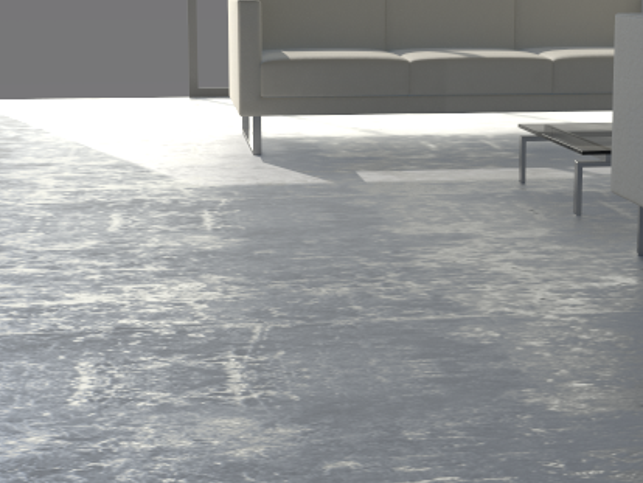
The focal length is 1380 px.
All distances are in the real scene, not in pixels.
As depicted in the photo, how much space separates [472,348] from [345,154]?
2796 millimetres

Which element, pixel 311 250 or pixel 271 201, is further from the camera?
pixel 271 201

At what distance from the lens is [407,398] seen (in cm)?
226

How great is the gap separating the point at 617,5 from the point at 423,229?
2.59 meters

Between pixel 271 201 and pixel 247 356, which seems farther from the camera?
pixel 271 201

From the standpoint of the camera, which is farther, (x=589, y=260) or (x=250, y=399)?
(x=589, y=260)

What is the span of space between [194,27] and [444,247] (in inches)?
175

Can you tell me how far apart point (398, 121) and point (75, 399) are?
14.2ft

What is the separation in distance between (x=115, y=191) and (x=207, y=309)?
5.35ft

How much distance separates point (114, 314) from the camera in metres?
2.83

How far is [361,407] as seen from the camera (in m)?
2.22

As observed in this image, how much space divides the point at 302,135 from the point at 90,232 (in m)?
2.28

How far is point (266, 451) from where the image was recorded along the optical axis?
202 centimetres

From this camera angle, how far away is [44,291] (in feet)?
9.99

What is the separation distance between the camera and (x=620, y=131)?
10.7 ft

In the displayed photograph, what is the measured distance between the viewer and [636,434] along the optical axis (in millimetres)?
2077

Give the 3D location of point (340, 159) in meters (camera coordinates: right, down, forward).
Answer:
(0.07, -0.31, 5.16)

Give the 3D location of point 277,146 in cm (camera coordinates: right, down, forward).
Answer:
(-18, -38, 554)

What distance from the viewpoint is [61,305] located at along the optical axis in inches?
115

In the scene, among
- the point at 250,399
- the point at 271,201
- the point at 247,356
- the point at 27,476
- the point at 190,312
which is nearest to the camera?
the point at 27,476

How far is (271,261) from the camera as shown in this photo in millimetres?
3335

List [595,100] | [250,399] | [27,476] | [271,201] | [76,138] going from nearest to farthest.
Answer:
1. [27,476]
2. [250,399]
3. [271,201]
4. [595,100]
5. [76,138]

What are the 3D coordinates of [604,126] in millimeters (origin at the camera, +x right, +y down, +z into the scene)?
(935, -379, 4501)
